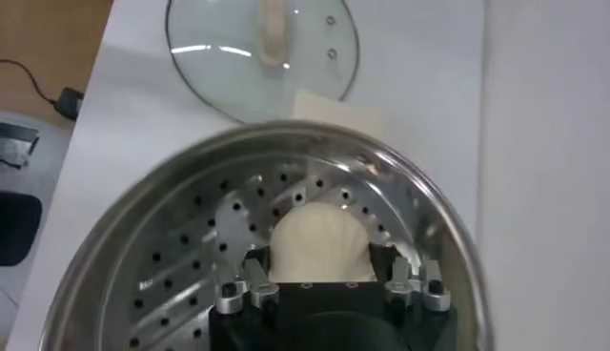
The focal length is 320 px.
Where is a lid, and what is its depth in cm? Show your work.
Location: (230, 31)
Edge pixels: (174, 61), (357, 61)
Span in the image = 357 − 174 = 183 px
Actual span ≈ 26.5 cm
Distance = focal length × actual span / span in the image = 320 × 26.5 / 183 = 46.3 cm
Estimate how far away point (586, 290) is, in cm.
34.4
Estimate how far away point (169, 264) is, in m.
0.25
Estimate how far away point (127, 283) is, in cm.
24.0
